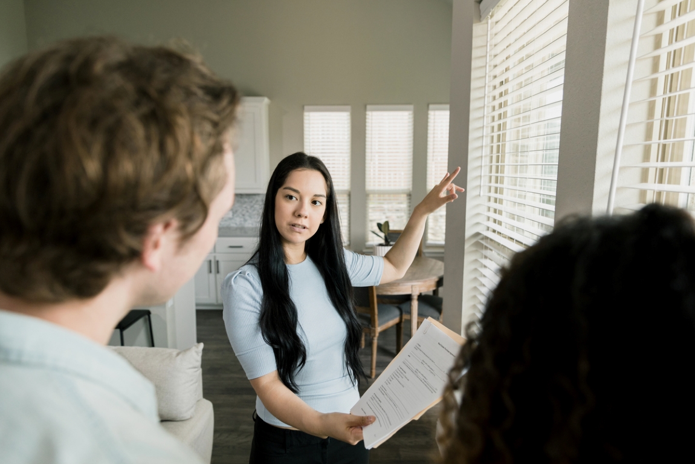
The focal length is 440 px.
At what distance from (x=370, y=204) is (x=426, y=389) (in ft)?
15.2

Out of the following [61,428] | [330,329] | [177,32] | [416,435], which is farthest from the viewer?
[177,32]

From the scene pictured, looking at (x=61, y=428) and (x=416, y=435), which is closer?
(x=61, y=428)

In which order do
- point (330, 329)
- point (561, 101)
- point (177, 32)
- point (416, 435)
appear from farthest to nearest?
point (177, 32) → point (416, 435) → point (330, 329) → point (561, 101)

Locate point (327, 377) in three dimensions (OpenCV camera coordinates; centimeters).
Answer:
(-7, 50, 149)

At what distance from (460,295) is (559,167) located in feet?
3.29

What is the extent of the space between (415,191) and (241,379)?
316 centimetres

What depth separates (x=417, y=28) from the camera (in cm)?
529

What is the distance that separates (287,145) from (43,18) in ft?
11.0

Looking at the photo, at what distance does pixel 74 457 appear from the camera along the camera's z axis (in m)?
0.40

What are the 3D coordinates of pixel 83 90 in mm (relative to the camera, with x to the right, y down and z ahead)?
(-277, -148, 455)

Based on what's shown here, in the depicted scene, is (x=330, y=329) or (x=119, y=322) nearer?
(x=330, y=329)

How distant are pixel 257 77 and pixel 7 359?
545cm

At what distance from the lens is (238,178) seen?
527 cm

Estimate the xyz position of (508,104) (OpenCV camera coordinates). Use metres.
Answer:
(0.61, -0.48, 1.67)

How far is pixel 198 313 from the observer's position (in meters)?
5.16

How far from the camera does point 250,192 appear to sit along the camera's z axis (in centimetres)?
534

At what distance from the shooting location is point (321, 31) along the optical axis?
5354 mm

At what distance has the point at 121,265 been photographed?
0.52 metres

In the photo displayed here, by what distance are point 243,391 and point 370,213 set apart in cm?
297

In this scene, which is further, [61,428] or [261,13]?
[261,13]

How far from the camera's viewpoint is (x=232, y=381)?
3.52 m

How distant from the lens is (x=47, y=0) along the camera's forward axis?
17.5 feet
